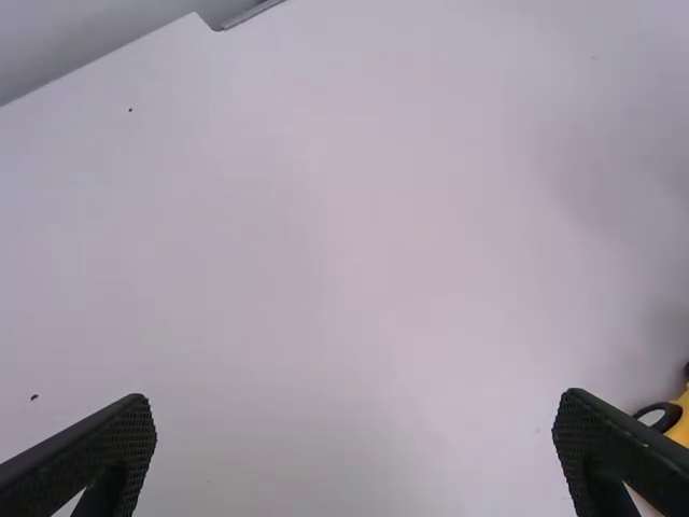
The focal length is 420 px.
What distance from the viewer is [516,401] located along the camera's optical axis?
208 mm

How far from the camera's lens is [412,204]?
246mm

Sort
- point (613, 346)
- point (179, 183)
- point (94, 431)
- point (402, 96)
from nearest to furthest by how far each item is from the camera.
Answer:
point (94, 431)
point (613, 346)
point (179, 183)
point (402, 96)

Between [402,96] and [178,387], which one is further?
[402,96]

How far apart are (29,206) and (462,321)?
0.255m

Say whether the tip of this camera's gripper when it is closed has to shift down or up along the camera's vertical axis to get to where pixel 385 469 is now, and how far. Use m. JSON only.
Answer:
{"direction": "down", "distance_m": 0.062}

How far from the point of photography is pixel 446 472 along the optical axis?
0.196m

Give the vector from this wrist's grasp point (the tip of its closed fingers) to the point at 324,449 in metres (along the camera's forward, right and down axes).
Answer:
(0.104, -0.014, 0.054)

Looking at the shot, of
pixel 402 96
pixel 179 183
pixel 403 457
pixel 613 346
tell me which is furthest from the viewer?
pixel 402 96

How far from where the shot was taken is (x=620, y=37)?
0.297 m

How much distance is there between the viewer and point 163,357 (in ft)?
0.697

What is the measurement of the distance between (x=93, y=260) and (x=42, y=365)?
0.059 m

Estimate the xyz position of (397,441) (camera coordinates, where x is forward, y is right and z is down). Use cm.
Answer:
(20.1, 2.1, 8.5)

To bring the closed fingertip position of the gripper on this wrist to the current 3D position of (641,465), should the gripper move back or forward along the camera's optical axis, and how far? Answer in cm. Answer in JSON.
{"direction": "back", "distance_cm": 2.7}

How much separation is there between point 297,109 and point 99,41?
15.9 cm

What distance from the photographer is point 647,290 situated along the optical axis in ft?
0.754

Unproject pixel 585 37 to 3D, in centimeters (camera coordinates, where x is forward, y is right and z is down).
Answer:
(29.7, 16.5, -16.1)

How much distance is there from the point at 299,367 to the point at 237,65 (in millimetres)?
206

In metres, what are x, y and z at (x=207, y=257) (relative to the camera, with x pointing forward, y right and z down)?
(0.232, -0.081, -0.003)

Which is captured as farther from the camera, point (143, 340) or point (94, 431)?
point (143, 340)

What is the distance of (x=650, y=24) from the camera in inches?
11.89

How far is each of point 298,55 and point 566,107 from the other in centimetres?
18.3

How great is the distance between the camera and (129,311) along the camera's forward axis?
22.1cm

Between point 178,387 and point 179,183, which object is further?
point 179,183

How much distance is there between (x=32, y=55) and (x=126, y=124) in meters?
0.088

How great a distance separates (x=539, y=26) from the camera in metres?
0.300

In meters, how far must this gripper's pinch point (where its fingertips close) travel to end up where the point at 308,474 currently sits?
0.121
